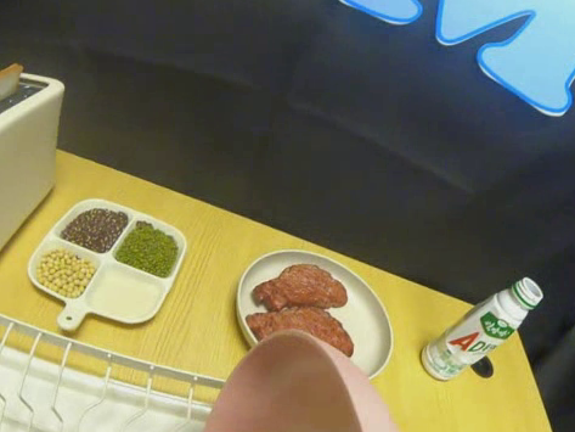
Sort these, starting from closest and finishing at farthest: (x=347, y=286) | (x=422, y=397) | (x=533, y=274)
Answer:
(x=422, y=397) → (x=347, y=286) → (x=533, y=274)

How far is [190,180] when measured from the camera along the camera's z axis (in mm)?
595

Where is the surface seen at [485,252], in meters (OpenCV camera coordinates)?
(0.325, 0.062, 0.599)

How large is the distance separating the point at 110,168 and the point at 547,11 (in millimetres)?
659

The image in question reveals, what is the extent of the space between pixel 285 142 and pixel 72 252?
0.316m

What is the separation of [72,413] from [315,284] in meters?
0.342

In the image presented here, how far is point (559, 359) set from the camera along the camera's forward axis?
0.715 m

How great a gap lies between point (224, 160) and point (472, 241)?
41.1cm

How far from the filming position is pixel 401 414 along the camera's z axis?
0.392 meters

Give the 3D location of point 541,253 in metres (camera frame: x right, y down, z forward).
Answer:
(0.439, 0.061, 0.591)

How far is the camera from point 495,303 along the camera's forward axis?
39.6 centimetres

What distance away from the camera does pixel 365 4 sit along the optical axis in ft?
1.396

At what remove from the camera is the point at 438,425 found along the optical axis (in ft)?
1.282

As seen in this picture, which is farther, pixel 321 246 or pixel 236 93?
pixel 321 246

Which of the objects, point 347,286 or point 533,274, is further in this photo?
point 533,274

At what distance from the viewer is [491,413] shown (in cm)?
43.0

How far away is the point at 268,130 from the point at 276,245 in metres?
0.189

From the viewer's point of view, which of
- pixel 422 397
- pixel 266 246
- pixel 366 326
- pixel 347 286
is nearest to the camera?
pixel 422 397

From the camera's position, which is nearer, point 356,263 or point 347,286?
point 347,286

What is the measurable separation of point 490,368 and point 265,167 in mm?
488

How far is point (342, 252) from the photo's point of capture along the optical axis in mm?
633

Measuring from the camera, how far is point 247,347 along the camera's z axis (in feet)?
1.337

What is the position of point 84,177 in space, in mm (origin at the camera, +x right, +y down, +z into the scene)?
(-312, -82, 549)
